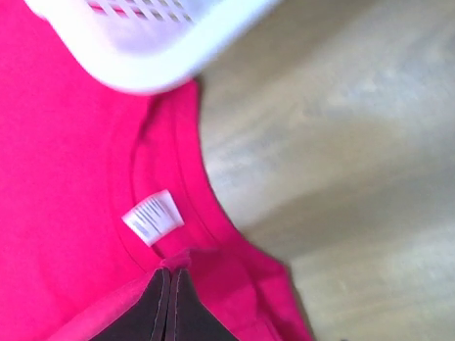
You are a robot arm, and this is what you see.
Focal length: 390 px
(1) Teleop here, how wide is the small white tag so I can set the jaws?
Solution: Around 27 millimeters.
(2) What's the camera's distance to the small white tag?
Solution: Around 250 millimeters.
(3) When you look at this picture and think about how far things are from the camera, which would you say is nearer, the red fabric or the basket?
Solution: The basket.
